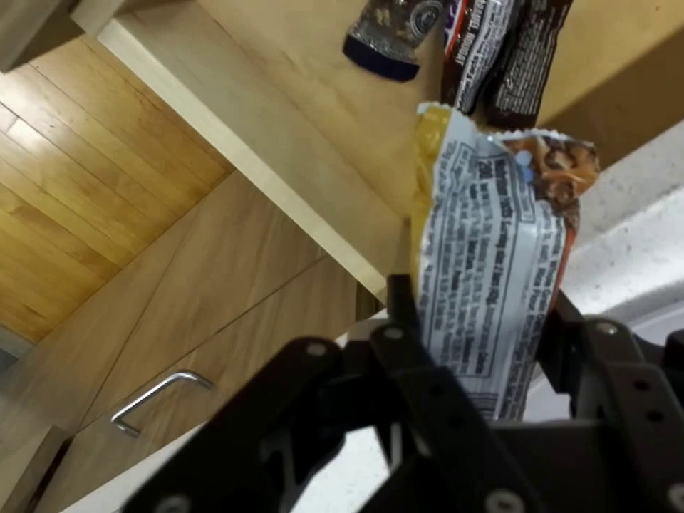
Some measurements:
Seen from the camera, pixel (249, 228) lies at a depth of 69.8 centimetres.
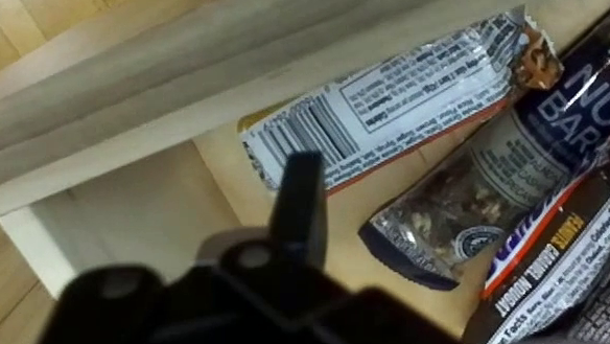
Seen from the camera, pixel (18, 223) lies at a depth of 25.4 centimetres.
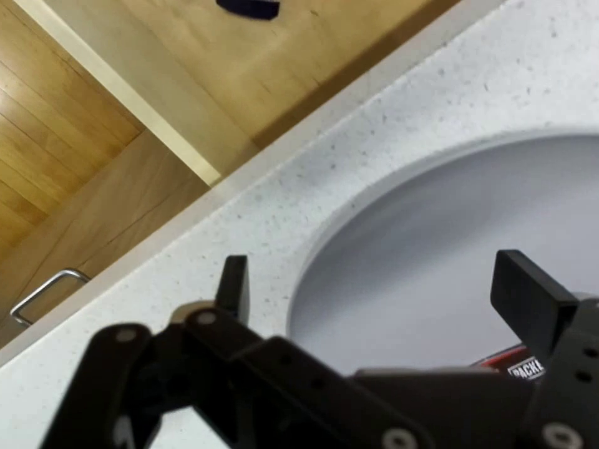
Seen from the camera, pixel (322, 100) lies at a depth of 37.2 centimetres.
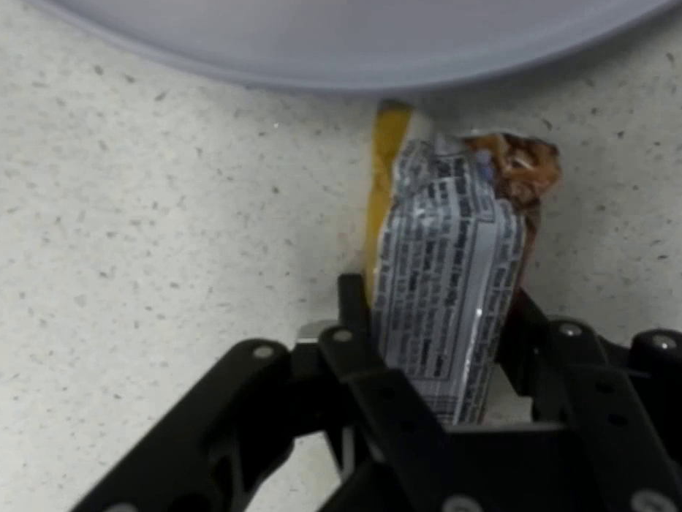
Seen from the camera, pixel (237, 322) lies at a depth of 17.0 centimetres.
